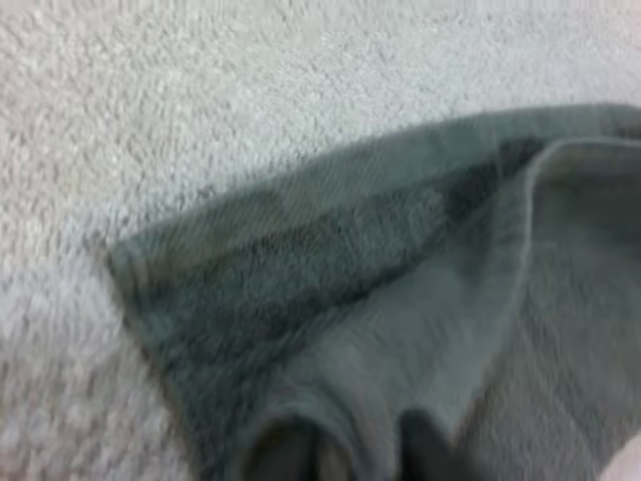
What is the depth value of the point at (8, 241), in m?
0.136 m, roughly.

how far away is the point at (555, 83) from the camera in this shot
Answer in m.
The camera is 0.273 m from the point at (555, 83).

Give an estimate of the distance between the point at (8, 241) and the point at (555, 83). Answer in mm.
Close to 230 mm.

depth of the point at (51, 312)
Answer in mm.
The depth is 140 mm.

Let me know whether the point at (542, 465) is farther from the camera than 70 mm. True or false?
true

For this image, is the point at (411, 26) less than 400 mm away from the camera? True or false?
true

